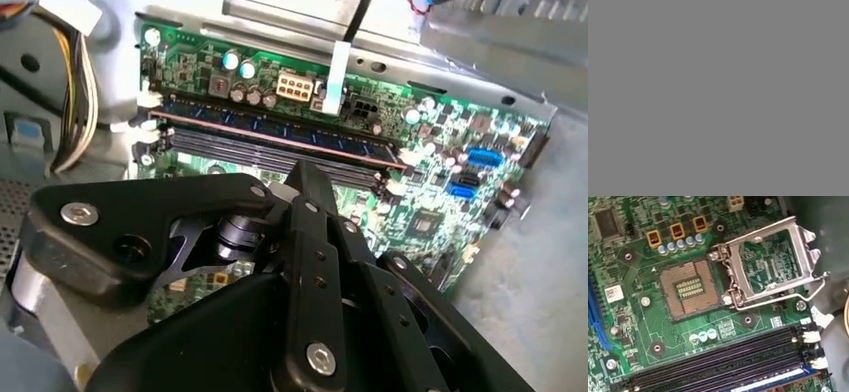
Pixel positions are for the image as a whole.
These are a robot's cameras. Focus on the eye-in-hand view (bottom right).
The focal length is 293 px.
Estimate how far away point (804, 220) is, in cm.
21.2
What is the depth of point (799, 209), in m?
0.214
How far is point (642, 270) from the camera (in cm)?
22.9
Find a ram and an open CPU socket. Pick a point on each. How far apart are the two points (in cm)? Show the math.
Ram: at (735, 390), depth ~ 21.2 cm
Open CPU socket: at (690, 288), depth ~ 22.9 cm
Gap across the image ~ 8.3 cm
Depth gap = 22.9 - 21.2 = 1.7 cm
Distance = sqrt(gap across the image**2 + depth gap**2) = sqrt(8.3**2 + 1.7**2) = 8.5 cm
